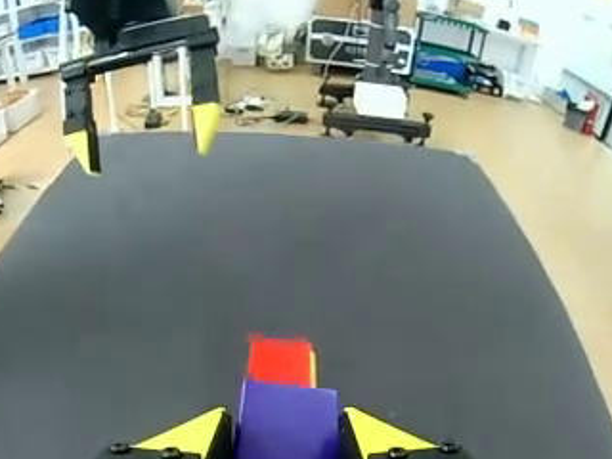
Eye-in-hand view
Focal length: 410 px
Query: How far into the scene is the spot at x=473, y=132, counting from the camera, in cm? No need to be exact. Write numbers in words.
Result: Two hundred eighty-six centimetres
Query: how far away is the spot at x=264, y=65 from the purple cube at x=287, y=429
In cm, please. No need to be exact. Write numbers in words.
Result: Three hundred ninety-seven centimetres
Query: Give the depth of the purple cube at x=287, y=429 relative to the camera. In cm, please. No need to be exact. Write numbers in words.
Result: Ten centimetres
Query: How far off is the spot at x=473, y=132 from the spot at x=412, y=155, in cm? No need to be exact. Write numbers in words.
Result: Two hundred fifty-five centimetres
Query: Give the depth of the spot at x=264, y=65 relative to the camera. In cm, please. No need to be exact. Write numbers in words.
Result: Three hundred sixty-nine centimetres
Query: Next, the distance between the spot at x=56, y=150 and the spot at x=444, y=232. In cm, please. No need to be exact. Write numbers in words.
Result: Two hundred fifty-four centimetres
